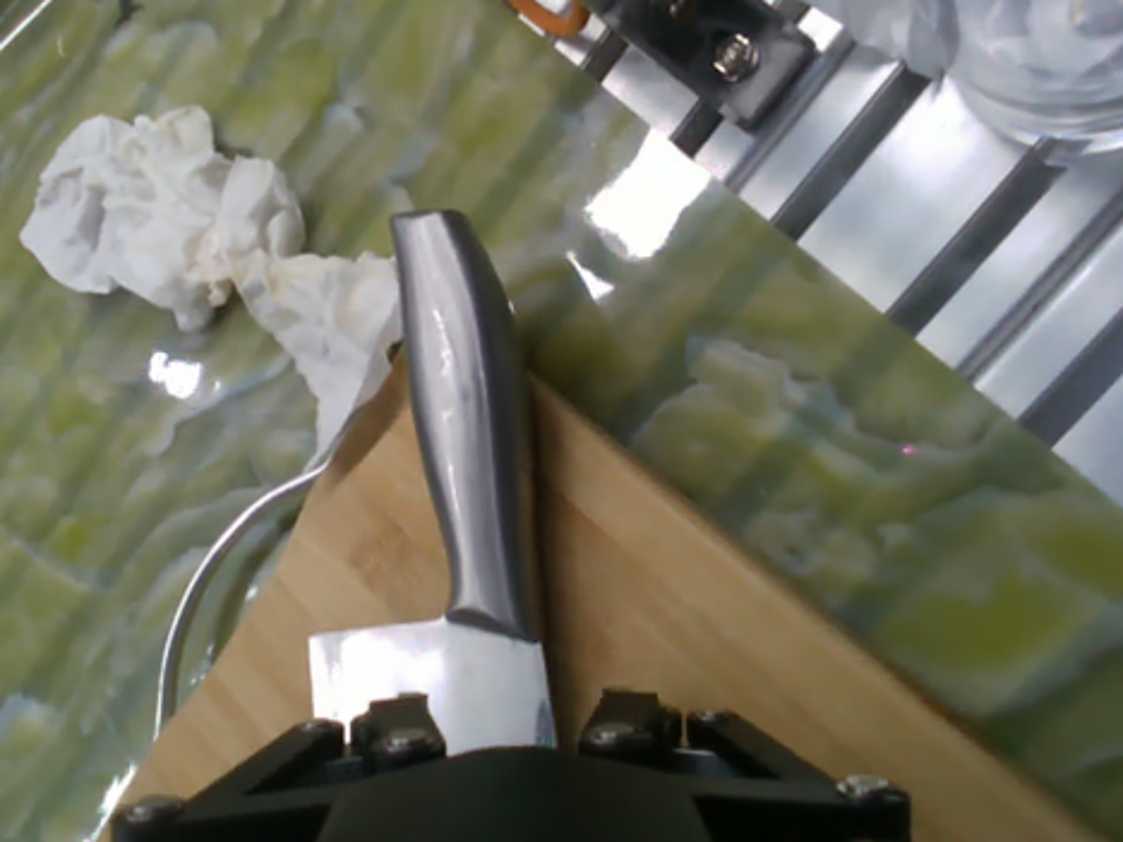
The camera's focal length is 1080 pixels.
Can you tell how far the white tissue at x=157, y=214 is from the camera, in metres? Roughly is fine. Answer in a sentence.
The white tissue at x=157, y=214 lies at roughly 0.39 metres from the camera.
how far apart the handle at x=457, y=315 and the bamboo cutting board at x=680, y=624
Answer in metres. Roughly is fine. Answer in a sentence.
A straight line from the handle at x=457, y=315 to the bamboo cutting board at x=680, y=624 would be 0.10 metres long.
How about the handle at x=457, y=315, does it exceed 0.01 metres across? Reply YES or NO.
YES
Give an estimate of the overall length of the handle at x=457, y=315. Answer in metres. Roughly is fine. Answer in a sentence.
The physical length of the handle at x=457, y=315 comes to roughly 0.11 metres.
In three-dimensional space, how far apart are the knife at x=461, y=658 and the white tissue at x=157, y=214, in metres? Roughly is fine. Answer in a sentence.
Between the knife at x=461, y=658 and the white tissue at x=157, y=214, the distance is 0.20 metres.
